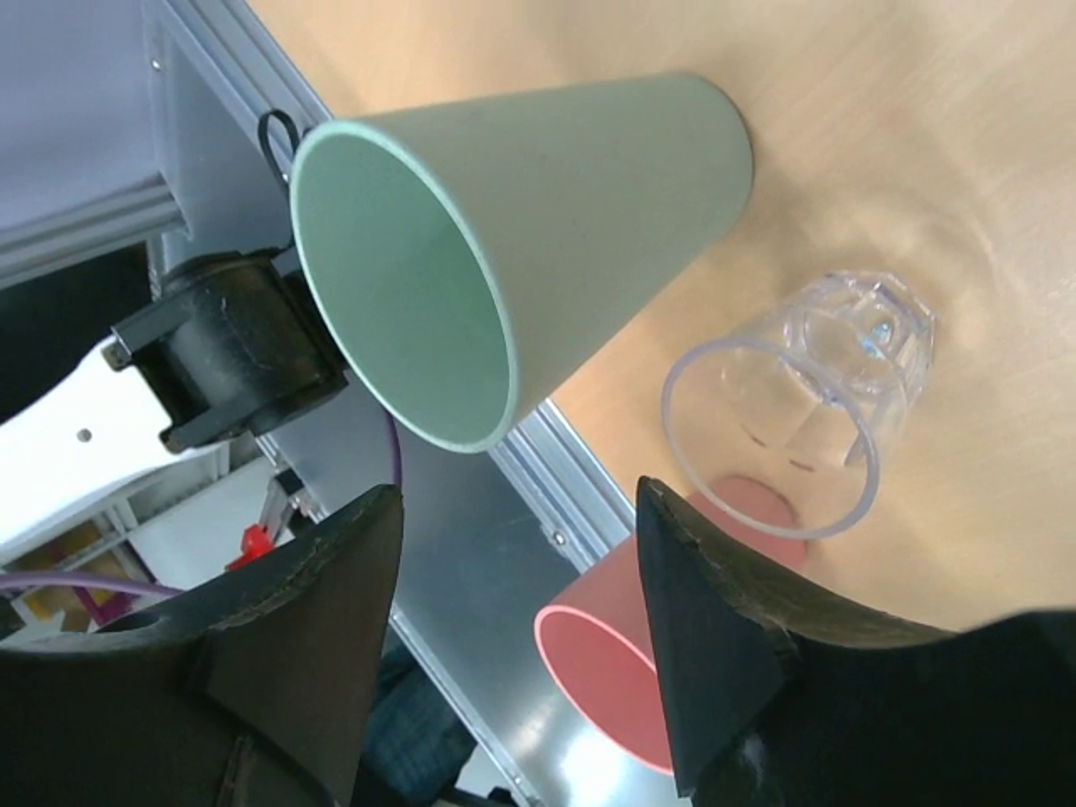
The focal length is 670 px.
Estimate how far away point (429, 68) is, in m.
0.285
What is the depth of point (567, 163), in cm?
15.1
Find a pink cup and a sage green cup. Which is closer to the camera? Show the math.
Pink cup: pixel (580, 651), depth ~ 27.3 cm
Sage green cup: pixel (483, 236), depth ~ 13.0 cm
Compare the depths: 13.0 < 27.3
Closer to the camera: sage green cup
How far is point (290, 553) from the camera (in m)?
0.101
